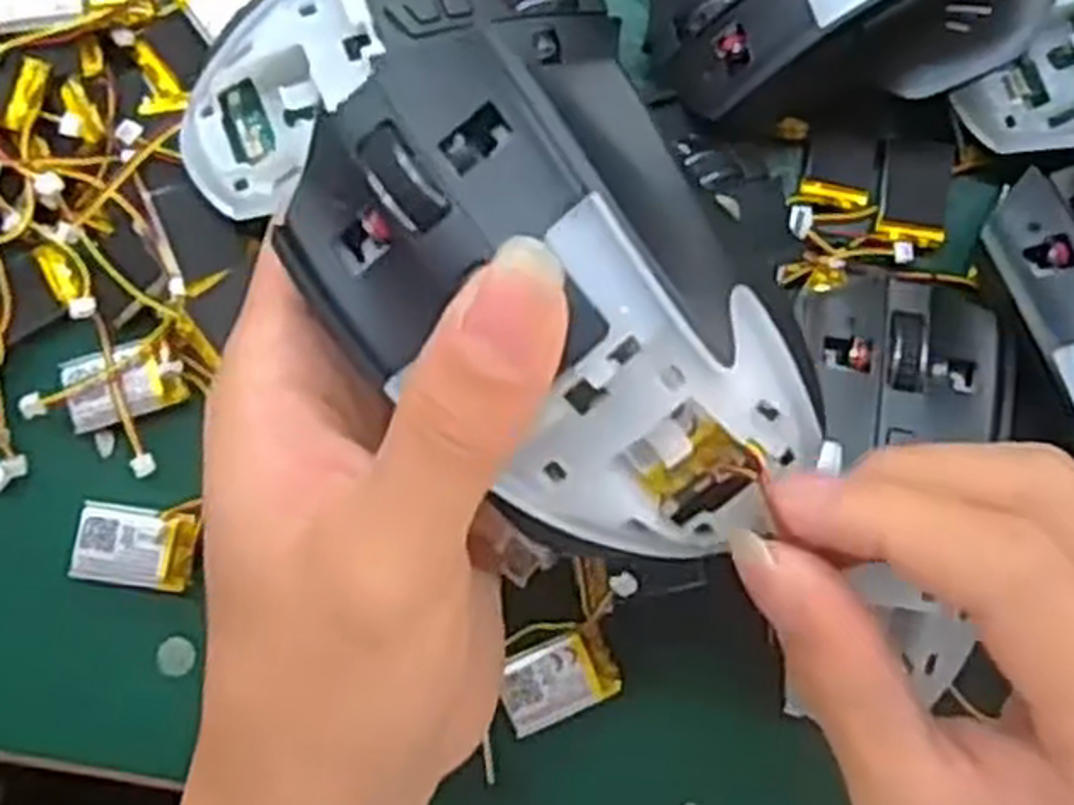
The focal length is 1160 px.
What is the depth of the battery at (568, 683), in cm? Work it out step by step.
Edge pixels: (500, 709), (611, 655)
Real size ≈ 3.3 cm
Size in pixels = √((611 − 500)² + (709 − 655)²) = 123 px
Depth = focal length × real size ÷ size in pixels = 1160 × 3.3 ÷ 123 = 31.1 cm
